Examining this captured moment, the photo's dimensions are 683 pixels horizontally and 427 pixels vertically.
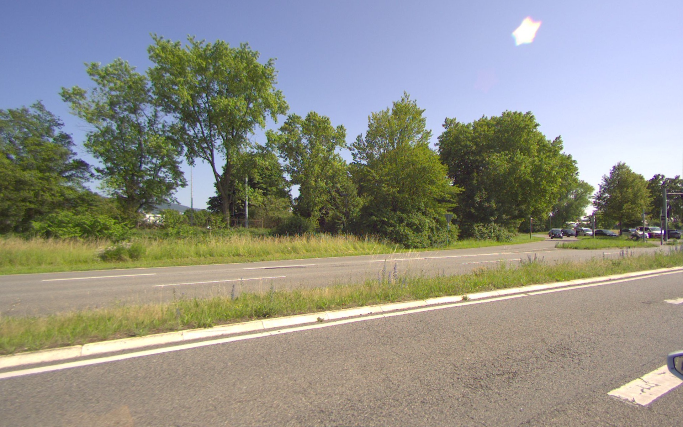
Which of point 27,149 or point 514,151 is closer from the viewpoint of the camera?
point 27,149

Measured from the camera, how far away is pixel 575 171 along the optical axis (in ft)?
187

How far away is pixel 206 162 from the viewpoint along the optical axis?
109 feet

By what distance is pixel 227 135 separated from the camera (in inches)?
1164

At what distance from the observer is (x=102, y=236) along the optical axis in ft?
81.0

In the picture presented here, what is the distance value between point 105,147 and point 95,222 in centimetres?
613

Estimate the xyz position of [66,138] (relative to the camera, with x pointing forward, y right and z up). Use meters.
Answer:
(25.72, -20.38, 5.46)

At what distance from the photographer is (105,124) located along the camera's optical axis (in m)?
27.9

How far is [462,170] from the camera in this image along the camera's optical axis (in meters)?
47.0

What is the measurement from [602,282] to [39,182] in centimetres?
3245

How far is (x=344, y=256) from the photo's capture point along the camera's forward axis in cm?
1893

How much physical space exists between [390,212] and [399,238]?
204 cm

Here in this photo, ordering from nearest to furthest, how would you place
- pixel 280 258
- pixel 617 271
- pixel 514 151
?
pixel 617 271 < pixel 280 258 < pixel 514 151

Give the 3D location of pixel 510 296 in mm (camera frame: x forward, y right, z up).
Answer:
(7029, 3339, -1544)

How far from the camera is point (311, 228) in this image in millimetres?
34587

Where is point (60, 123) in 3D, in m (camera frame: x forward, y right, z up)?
(25.30, -20.51, 6.41)

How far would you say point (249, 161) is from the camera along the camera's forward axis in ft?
104

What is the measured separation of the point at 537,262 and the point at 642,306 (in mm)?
3894

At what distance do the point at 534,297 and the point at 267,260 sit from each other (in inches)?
480

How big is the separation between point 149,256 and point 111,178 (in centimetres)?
1339

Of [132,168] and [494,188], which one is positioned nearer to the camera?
[132,168]

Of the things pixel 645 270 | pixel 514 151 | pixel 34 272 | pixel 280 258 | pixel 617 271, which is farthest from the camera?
pixel 514 151

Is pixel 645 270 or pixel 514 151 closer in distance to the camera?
pixel 645 270
